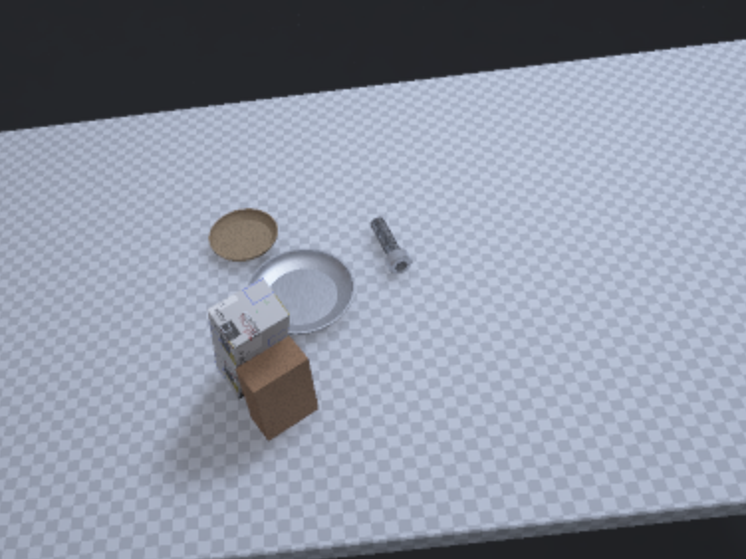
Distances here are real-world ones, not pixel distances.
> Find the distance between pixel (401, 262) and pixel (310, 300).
roughly 4.8 in
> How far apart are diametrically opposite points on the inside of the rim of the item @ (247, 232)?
roughly 3.5 in
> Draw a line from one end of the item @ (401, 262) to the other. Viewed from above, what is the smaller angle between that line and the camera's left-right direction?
roughly 69 deg
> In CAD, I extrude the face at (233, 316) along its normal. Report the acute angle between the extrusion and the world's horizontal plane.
roughly 74 deg
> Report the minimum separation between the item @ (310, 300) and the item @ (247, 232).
roughly 0.6 in
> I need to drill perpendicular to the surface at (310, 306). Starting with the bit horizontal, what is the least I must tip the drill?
roughly 90 deg
